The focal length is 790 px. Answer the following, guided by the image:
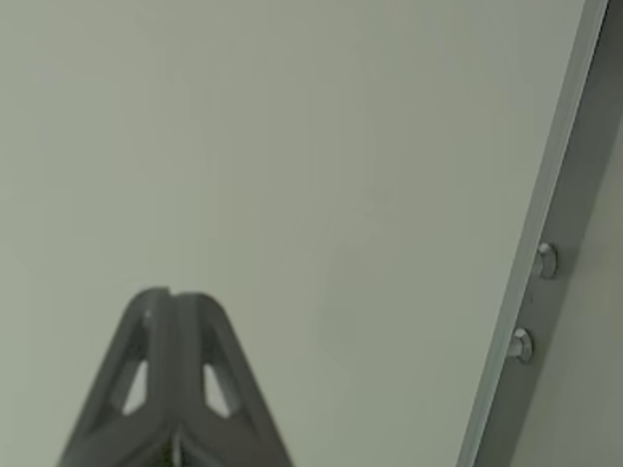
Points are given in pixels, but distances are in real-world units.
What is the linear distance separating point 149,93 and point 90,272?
0.563 ft

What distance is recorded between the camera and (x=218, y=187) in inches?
26.74

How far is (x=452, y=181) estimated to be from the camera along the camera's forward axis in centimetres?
74.1

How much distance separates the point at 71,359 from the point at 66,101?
251 millimetres

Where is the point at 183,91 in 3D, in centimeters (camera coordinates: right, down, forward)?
(-10.3, -11.4, 63.2)

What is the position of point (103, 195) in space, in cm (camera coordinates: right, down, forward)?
(-17.5, -3.2, 65.1)

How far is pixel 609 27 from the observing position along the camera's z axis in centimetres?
79.1

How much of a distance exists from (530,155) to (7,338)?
498mm

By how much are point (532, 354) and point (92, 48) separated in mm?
584

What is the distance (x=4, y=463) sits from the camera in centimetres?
74.5

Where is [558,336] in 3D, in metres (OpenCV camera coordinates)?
(0.248, 0.108, 0.877)

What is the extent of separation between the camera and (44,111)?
60.3 cm

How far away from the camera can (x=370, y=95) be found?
680 millimetres

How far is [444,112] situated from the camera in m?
0.708

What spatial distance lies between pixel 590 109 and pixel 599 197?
86mm

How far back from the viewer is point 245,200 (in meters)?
0.692

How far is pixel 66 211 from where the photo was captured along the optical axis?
64.6cm
